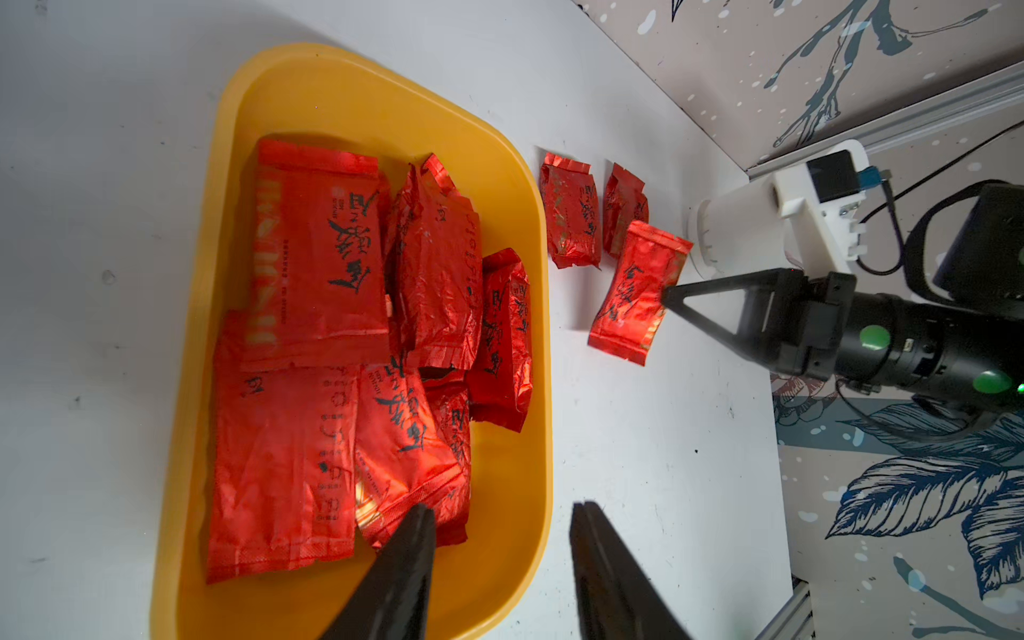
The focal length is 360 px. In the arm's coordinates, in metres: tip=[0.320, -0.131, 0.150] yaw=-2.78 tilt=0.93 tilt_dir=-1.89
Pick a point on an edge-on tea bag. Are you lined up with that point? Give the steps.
Edge-on tea bag: pixel (652, 258)
Going straight down, the gripper lands at: (369, 461)
Error right in the image ≈ 0.207 m
Error up in the image ≈ 0.130 m
Image right, in the arm's axes = (cos(yaw), sin(yaw)) = (cos(-2.78), sin(-2.78)) = (-0.935, -0.354)
Image up, in the arm's axes = (-sin(yaw), cos(yaw)) = (0.354, -0.935)
Move = error right × image right + error up × image up = 0.207 × (-0.935, -0.354) + 0.130 × (0.354, -0.935) = (-0.148, -0.195) m
Target = tip + move = (0.320, -0.131) + (-0.148, -0.195) = (0.172, -0.326) m
Distance to move = √((-0.148)² + (-0.195)²) = 0.245 m
Lined up (within 0.02 m)? 0.245 ≥ 0.02, so no
